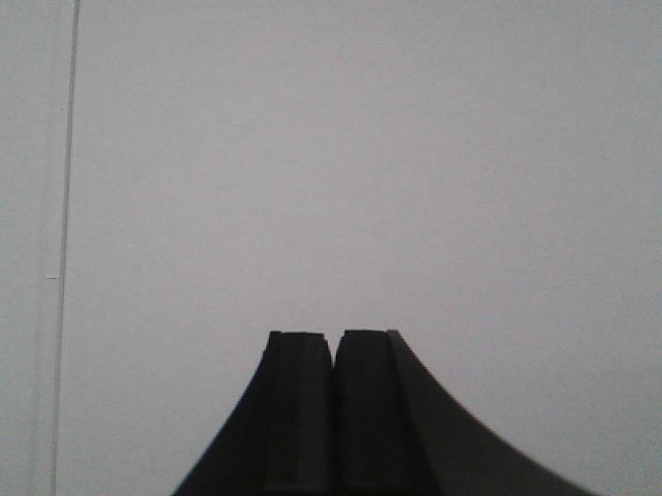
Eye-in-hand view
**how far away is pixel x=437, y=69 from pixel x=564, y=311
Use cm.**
They're about 48.9 cm apart.

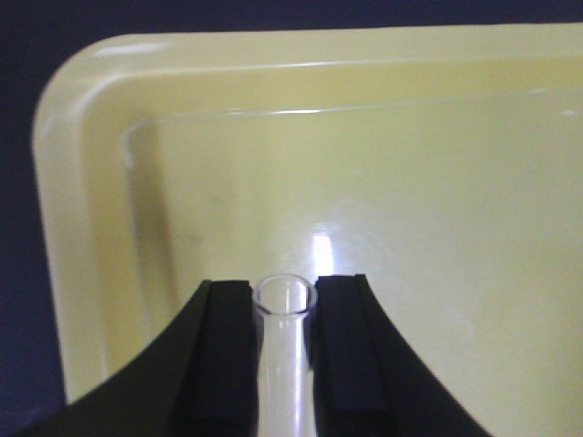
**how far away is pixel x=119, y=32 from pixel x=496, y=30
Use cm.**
They're about 15.5 cm apart.

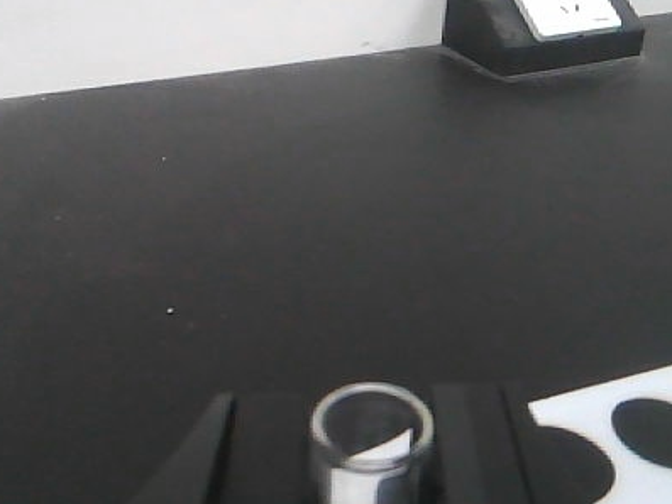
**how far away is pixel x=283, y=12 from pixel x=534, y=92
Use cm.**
They're about 19.8 cm apart.

